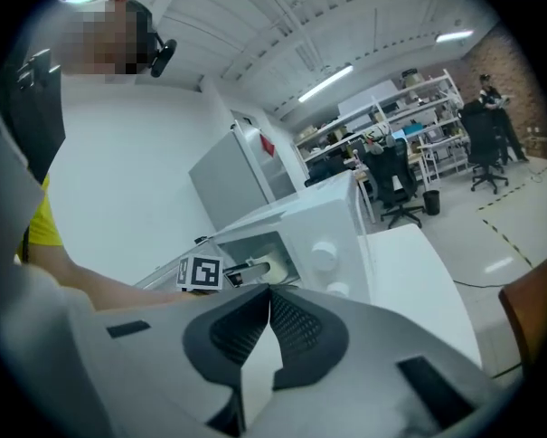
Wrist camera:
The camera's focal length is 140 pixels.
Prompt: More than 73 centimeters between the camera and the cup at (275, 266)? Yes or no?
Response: No

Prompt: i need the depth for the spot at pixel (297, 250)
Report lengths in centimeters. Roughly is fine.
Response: Somewhere near 21 centimeters.

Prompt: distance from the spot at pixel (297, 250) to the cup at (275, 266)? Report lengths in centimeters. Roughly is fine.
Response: I'd say 19 centimeters.

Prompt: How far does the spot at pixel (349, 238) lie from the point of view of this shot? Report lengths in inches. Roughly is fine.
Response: It's roughly 6 inches from the lens.

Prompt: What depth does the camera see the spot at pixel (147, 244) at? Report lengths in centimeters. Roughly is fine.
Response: 66 centimeters.

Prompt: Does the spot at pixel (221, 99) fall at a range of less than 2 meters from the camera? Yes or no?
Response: Yes

